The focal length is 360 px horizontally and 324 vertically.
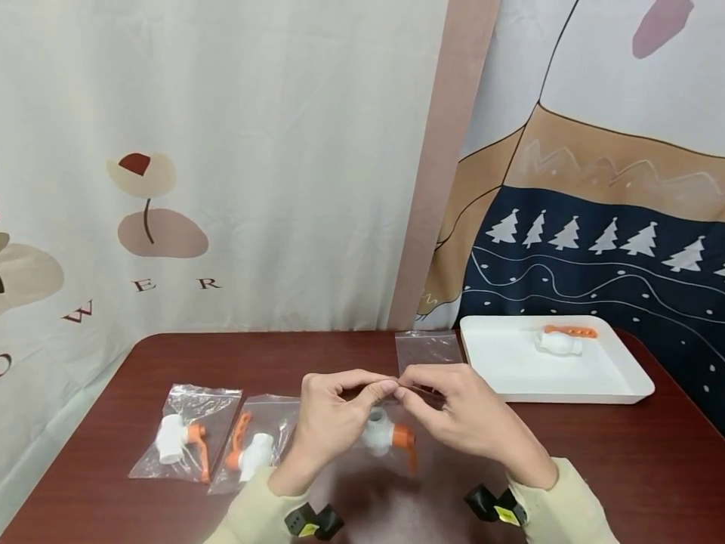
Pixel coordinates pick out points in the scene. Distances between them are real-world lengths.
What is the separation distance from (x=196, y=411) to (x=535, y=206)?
2.179 feet

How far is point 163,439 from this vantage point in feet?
1.709

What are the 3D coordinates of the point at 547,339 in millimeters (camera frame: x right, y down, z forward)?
(335, 137, 661)

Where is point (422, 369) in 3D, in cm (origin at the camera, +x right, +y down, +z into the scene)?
(6.3, 11.3, 37.2)

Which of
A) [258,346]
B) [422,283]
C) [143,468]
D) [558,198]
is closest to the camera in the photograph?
[143,468]

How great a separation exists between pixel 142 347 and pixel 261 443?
0.383 metres

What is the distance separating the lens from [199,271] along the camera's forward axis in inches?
24.77

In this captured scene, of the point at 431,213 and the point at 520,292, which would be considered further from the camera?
the point at 520,292

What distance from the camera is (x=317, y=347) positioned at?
2.337ft

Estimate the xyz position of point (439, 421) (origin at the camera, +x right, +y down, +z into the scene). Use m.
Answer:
(0.074, 0.158, 0.343)

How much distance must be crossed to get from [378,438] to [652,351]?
55.6 centimetres

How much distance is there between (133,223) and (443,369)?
1.718 ft

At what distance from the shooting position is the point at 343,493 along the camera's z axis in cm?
48.2

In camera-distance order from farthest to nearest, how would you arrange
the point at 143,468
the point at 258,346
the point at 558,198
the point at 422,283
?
the point at 258,346
the point at 422,283
the point at 558,198
the point at 143,468

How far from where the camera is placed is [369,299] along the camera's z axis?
2.216ft

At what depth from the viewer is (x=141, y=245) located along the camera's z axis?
0.584 metres

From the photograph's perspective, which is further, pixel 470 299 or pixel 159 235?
pixel 470 299

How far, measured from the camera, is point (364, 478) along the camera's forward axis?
1.608 feet

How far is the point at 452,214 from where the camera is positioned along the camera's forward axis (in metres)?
0.568

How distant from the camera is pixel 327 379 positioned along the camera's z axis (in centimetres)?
36.9

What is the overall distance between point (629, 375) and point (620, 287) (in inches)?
6.59

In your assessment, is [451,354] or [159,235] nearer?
[159,235]

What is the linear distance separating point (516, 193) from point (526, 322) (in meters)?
0.307
